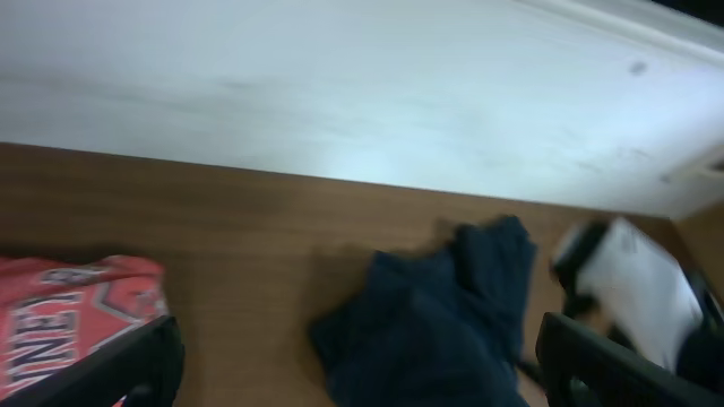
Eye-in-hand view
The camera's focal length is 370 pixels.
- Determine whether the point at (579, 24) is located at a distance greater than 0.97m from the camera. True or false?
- False.
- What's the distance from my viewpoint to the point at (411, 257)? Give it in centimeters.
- The camera is 61.9cm from the point at (411, 257).
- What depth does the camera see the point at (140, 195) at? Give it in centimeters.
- That's 52.4cm.
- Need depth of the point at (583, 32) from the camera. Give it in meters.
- 0.454m, roughly.
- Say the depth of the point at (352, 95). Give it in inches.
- Approximately 19.8in.
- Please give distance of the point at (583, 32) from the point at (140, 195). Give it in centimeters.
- They're about 63.1cm apart.
